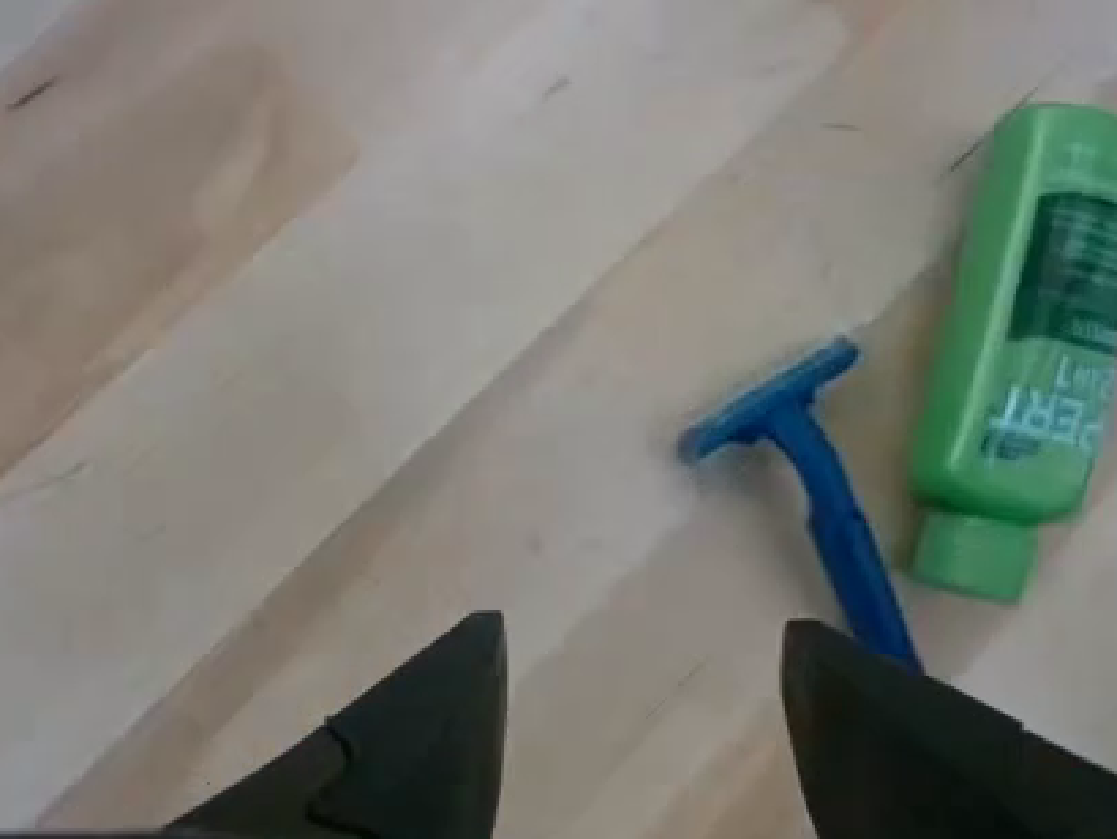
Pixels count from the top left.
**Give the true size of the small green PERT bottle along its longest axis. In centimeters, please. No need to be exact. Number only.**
10

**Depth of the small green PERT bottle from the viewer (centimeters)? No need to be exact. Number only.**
17

